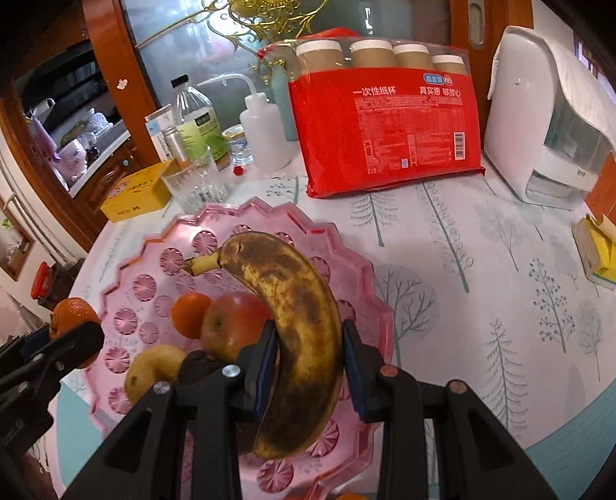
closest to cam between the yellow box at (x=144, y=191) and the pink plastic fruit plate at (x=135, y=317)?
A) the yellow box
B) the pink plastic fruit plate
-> B
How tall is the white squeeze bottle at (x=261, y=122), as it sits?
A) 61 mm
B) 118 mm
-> B
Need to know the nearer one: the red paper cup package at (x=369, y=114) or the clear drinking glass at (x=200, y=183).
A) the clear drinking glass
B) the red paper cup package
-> B
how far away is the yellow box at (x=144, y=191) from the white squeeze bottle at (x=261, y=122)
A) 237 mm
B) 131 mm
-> A
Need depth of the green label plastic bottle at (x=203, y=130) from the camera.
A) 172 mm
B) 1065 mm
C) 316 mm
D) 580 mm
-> C
